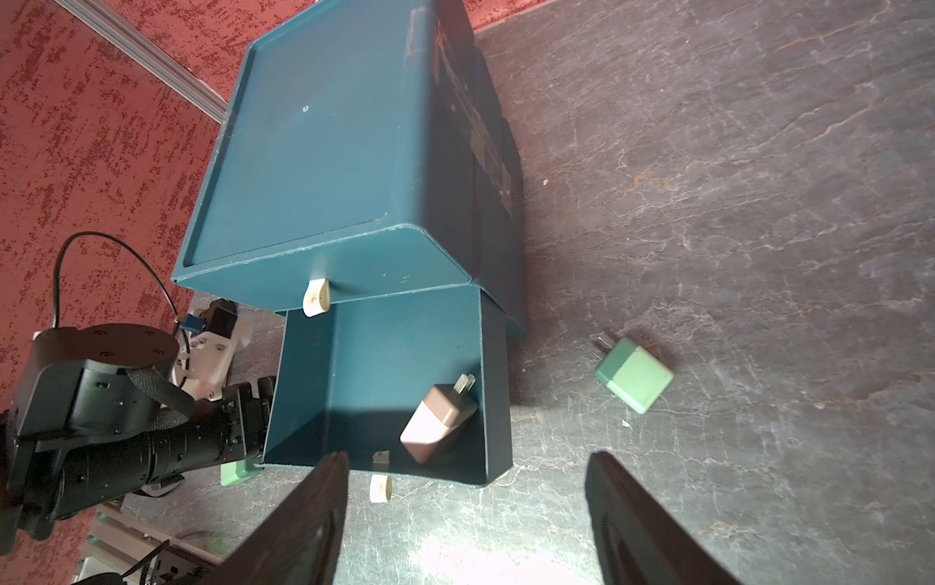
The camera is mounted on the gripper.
the dark teal drawer at (329, 151) offset from fingertips along pointing direction (inches)	5.5
side shift to align with the dark teal drawer at (329, 151) (inches; positive means left)	+3.1
TCP vertical move in camera frame for the dark teal drawer at (329, 151)	up
